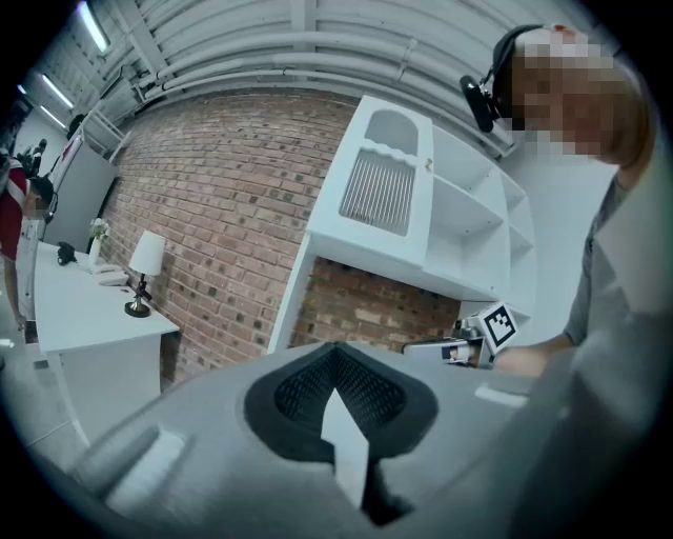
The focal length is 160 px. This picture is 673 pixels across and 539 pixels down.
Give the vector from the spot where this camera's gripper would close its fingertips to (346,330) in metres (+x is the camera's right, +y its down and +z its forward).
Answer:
(0.036, 0.213, 0.537)

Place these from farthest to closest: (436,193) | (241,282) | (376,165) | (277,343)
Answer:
(241,282) > (436,193) > (376,165) > (277,343)

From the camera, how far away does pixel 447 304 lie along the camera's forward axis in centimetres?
69.8

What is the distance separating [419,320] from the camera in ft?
2.218

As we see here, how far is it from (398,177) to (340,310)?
1.741ft

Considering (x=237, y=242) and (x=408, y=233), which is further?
(x=237, y=242)

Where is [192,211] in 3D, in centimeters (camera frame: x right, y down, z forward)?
(-76.8, -30.2, 65.4)

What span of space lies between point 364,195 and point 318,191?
16.12 inches

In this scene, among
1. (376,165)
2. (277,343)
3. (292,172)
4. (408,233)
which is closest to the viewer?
(277,343)

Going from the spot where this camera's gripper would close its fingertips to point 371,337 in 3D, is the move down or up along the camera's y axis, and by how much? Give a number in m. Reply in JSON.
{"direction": "down", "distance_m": 0.253}

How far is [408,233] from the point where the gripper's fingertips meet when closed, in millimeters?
343

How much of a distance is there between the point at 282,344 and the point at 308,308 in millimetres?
236

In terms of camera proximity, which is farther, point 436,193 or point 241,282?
point 241,282

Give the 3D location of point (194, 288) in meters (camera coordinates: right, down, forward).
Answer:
(-0.682, 0.104, 0.609)

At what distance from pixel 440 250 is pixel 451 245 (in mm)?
81

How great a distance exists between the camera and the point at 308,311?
2.112 feet

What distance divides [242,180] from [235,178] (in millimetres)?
53

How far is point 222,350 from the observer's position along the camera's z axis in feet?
1.927

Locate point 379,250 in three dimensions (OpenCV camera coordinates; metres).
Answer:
(0.100, -0.040, 0.361)

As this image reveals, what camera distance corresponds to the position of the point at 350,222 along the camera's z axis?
0.364 metres

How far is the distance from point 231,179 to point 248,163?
127 mm

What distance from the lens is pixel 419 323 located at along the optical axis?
67.4 cm

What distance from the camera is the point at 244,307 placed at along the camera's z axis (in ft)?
2.046

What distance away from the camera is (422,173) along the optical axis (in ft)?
1.328

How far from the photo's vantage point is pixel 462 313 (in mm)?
593

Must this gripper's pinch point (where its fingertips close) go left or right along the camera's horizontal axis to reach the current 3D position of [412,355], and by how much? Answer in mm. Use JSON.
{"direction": "right", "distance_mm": 109}

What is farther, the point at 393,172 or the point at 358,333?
the point at 358,333
